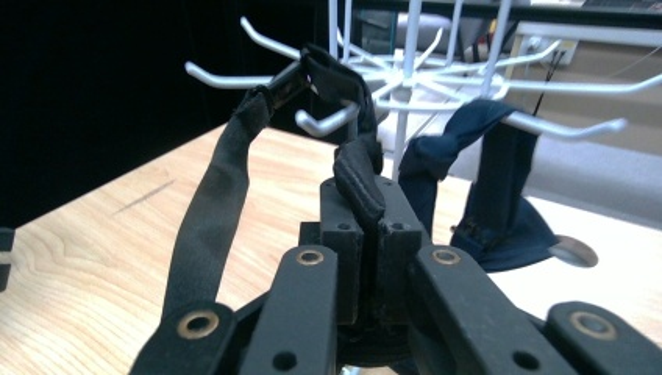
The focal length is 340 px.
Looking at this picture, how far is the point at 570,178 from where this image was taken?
1.617 m

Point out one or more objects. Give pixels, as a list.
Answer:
- black strap [211, 211]

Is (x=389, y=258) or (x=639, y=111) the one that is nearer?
(x=389, y=258)

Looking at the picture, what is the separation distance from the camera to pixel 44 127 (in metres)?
0.818

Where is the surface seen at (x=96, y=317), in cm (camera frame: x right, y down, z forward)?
(-20.1, 11.3, 28.9)

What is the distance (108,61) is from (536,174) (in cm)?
179.3

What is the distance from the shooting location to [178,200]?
1.401 ft

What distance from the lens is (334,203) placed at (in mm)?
92

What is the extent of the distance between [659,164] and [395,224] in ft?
7.612

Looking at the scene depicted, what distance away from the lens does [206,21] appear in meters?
1.143

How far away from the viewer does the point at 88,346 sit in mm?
269

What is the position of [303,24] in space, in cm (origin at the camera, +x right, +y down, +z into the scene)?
(-9.6, -58.6, 121.8)

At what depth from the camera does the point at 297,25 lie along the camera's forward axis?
1.229 metres

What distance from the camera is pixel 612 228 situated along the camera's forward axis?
0.380 meters

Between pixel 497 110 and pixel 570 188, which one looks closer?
pixel 497 110

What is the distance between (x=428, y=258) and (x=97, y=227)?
42.7 cm

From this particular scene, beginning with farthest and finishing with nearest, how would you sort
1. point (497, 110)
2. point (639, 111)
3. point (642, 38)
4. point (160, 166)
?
point (639, 111)
point (642, 38)
point (160, 166)
point (497, 110)

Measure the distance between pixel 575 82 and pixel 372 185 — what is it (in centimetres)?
140.7
